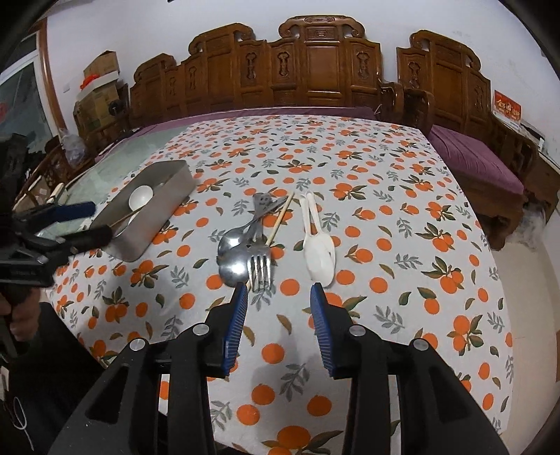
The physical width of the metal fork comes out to 24 millimeters.
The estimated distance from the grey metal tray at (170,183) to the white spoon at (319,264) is 271 millimeters.
